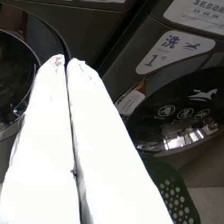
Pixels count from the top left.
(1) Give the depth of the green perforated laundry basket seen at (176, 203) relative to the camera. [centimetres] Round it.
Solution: It's about 134 centimetres away.
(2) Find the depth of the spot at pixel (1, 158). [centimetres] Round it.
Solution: 110 centimetres, roughly.
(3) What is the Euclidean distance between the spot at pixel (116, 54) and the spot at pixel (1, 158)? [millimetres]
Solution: Straight line: 514 millimetres.
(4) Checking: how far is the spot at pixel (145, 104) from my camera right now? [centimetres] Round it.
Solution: The camera is 106 centimetres from the spot at pixel (145, 104).
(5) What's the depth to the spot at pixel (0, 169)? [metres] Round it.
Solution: Looks like 1.16 metres.
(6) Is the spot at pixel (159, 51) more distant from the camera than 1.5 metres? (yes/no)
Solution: no
